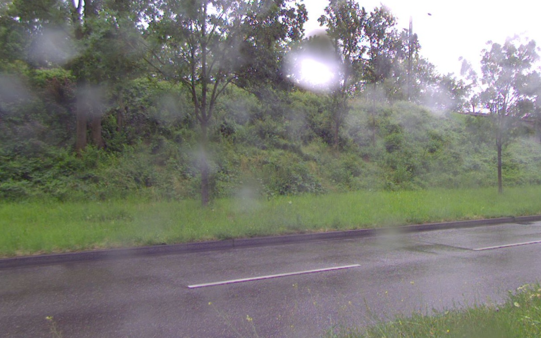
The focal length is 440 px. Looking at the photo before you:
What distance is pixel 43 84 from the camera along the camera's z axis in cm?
2048

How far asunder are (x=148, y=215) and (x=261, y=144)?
10.2 meters

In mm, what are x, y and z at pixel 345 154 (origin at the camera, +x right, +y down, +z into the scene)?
(3820, -726, 22189)

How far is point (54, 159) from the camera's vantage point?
53.3 ft

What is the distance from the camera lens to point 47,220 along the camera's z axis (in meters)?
10.7

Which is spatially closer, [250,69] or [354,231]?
[354,231]

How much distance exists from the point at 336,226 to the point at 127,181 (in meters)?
8.14

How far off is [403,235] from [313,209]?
2.79m

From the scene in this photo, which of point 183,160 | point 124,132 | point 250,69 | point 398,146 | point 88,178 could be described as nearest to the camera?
point 250,69

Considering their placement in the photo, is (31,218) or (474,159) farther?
(474,159)

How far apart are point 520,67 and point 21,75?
74.4ft

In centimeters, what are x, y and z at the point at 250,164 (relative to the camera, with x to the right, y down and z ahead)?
(-87, -22, 1995)

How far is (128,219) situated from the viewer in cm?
1135

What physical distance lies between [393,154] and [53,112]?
53.3 feet

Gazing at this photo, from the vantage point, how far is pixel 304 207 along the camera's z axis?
44.3 feet

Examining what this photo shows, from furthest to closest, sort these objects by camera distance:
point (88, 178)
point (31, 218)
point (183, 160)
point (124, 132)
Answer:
point (124, 132) > point (183, 160) > point (88, 178) > point (31, 218)

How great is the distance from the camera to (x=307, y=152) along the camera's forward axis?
22169 millimetres

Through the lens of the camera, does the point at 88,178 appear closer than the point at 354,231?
No

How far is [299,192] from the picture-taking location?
55.7 feet

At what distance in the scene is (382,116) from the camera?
30167 mm

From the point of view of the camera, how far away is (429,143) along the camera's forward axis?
2807 centimetres

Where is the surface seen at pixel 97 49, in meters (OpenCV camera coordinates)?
(-4.08, -2.74, 10.66)

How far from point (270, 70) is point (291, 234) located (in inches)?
165
